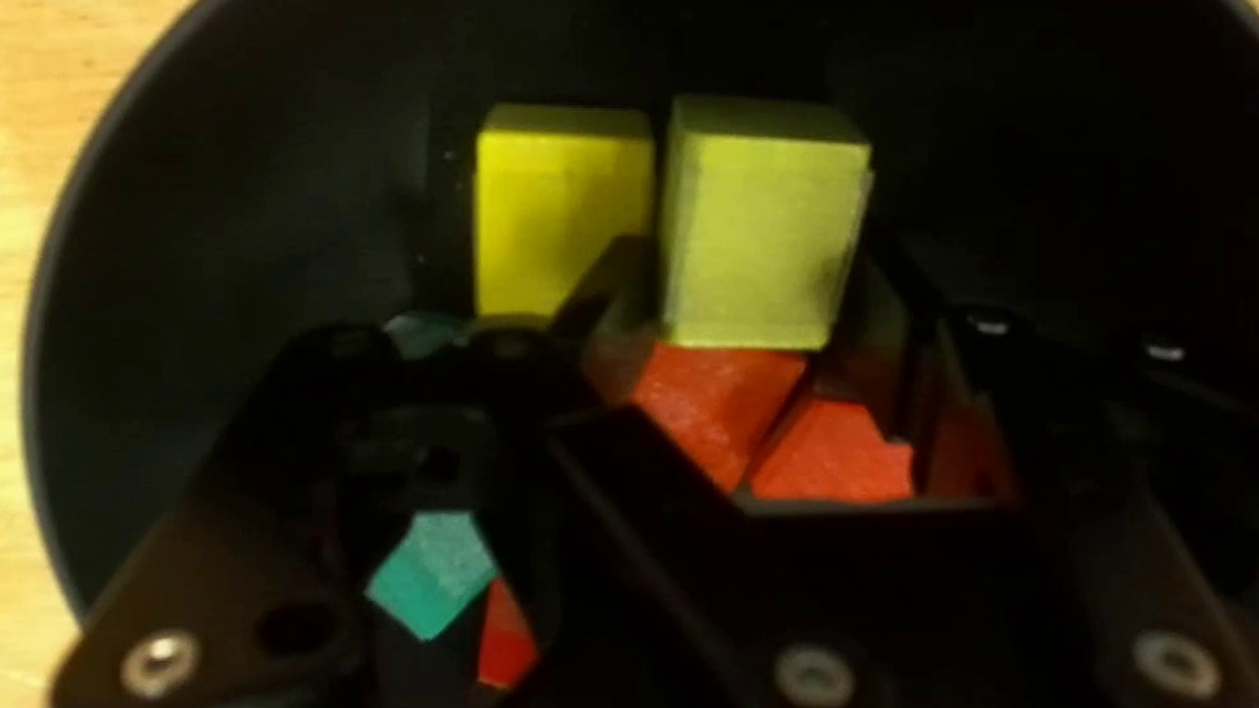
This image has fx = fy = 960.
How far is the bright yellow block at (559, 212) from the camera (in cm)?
15.7
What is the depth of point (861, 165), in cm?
14.4
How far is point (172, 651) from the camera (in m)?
0.074
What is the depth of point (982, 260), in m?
0.168
